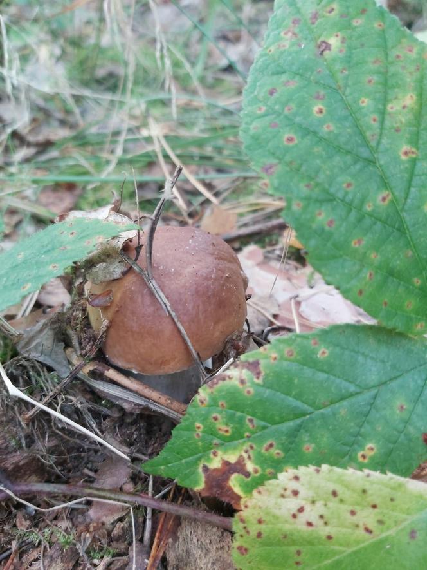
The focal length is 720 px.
the dry brown leaf at (110,481) depth value = 26 centimeters
the point at (332,341) z distance from camera = 21 centimeters
camera depth of the dry stick at (150,272) = 25 centimeters
nearer of the bolete mushroom at (188,295) and the point at (292,368) = the point at (292,368)
the point at (156,351) depth from viewpoint = 25 centimeters
sensor-to-point at (217,261) distance = 26 centimeters
